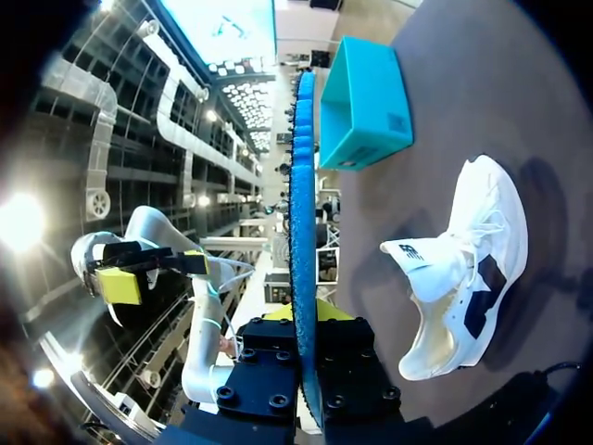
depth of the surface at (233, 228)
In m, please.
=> 6.904
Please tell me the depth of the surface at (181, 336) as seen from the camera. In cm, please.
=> 437.6
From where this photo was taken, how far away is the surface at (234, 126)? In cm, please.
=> 655.2
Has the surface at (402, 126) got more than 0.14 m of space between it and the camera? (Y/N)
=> Y
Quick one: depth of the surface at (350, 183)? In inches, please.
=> 30.7
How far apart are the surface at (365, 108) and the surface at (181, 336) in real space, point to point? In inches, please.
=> 266.3
